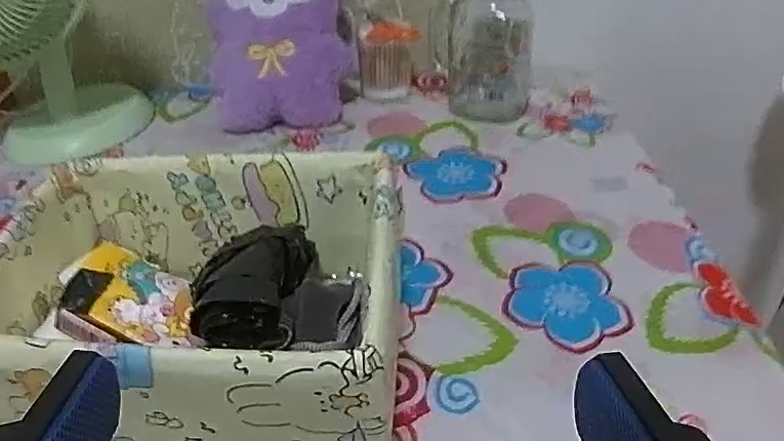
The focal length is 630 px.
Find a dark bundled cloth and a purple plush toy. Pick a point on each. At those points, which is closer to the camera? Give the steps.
Dark bundled cloth: pixel (248, 286), depth: about 26.0 cm
Purple plush toy: pixel (277, 30), depth: about 57.5 cm
Comparison: 26.0 < 57.5
Closer to the camera: dark bundled cloth
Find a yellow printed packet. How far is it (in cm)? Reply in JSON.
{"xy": [125, 296], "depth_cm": 28.3}
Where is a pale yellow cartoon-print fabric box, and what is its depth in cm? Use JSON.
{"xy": [269, 430], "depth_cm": 22.6}
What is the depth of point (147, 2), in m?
0.683
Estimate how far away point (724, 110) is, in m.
0.715
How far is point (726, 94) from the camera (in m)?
0.704
